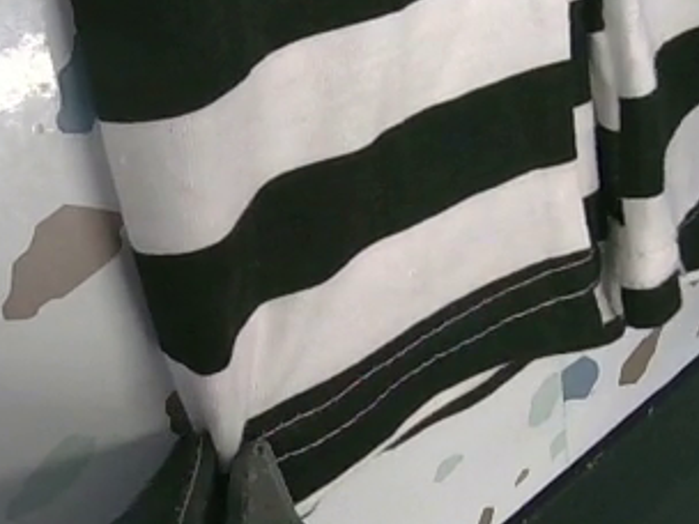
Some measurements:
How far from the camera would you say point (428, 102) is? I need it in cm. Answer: 15.1 cm.
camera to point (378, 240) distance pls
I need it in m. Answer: 0.152 m.
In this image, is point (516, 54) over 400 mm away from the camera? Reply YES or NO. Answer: NO.
